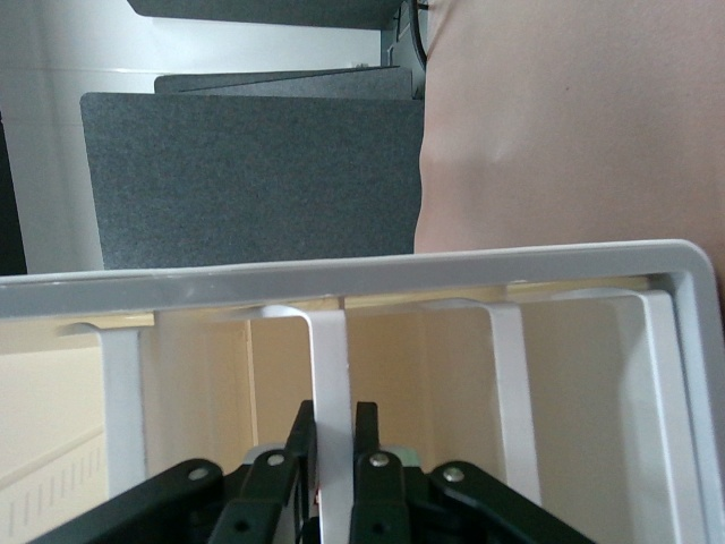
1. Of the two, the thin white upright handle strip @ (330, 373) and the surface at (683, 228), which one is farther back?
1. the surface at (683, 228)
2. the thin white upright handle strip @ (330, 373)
1
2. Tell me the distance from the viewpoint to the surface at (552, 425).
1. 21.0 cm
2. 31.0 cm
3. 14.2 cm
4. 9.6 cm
1
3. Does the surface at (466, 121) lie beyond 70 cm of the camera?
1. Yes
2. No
2
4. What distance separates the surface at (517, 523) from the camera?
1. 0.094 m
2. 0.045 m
1
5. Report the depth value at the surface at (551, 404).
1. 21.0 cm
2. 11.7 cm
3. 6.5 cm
1
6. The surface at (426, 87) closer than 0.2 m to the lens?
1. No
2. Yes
1
